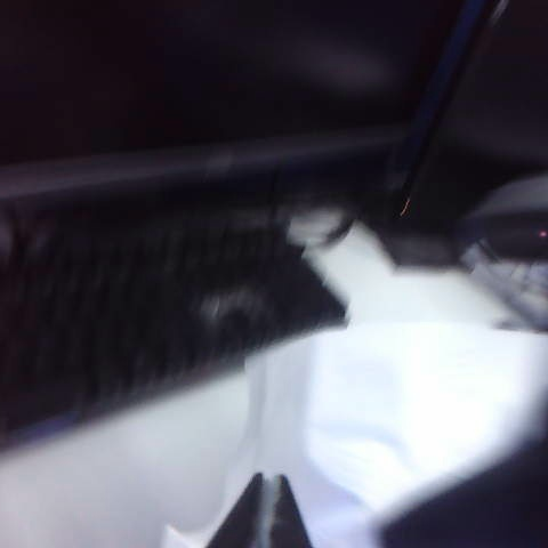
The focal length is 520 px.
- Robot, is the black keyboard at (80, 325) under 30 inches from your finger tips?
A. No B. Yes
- B. Yes
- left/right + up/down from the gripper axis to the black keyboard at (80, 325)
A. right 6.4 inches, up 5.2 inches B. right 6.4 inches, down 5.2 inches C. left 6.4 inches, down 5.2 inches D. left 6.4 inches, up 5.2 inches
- C. left 6.4 inches, down 5.2 inches
